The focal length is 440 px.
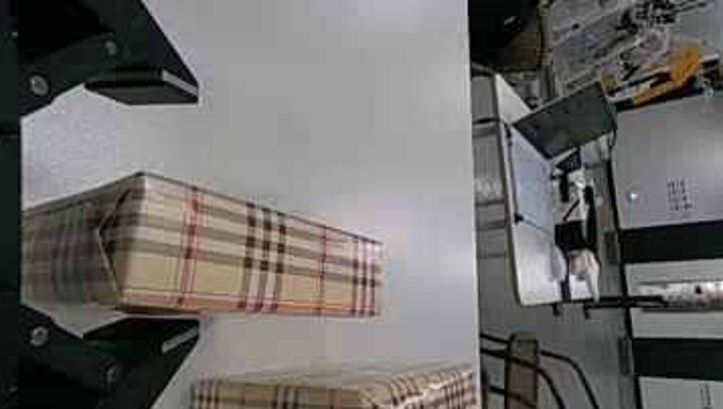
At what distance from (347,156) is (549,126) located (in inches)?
38.67

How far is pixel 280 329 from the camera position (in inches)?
10.56

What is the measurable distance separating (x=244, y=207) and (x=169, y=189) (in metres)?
0.023

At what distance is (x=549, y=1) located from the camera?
306.4 cm

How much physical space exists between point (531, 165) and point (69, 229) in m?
1.235

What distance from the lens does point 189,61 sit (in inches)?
9.60

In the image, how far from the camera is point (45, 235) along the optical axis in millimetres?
122

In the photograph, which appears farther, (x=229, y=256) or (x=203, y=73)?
(x=203, y=73)

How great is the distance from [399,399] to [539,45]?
1557 millimetres

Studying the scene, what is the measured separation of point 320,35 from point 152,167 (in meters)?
0.182

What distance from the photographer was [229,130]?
0.850ft

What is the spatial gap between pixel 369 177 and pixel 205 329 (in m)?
0.190

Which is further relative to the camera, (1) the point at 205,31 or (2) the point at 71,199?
(1) the point at 205,31

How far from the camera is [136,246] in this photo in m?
0.102

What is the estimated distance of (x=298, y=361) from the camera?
27.6cm

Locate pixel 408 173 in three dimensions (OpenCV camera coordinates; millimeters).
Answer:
(46, -30, 426)

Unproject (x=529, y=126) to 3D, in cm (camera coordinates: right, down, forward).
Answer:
(44.6, -20.7, 114.1)

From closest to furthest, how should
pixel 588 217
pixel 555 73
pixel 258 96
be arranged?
pixel 258 96
pixel 588 217
pixel 555 73

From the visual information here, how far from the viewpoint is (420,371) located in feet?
0.695

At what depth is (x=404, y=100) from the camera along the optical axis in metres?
0.442

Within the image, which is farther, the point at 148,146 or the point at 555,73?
the point at 555,73

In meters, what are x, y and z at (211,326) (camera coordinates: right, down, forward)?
(-0.077, 0.063, 0.230)

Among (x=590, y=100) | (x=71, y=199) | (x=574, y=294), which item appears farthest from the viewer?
(x=574, y=294)
